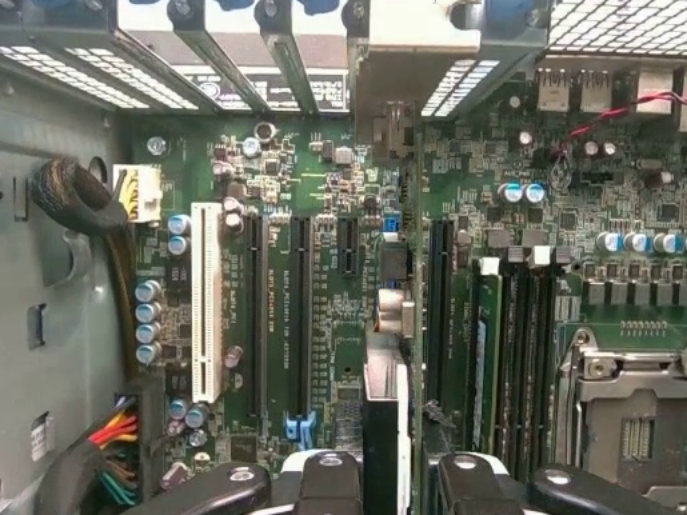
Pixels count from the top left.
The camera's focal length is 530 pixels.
- camera-to-surface at <391, 210> distance (centimetres): 23.3
- how much farther the surface at <368, 316> is than the gpu at <384, 436> (centimetres): 11.7
- the gpu at <384, 436> ↔ the green motherboard at <323, 170> distance (centimetres): 13.9
- camera-to-green motherboard at <323, 170> distance (centimetres): 23.3
- the surface at <2, 290> distance to camera (centimetres): 16.2
- the surface at <518, 339> depth (centimetres): 23.2
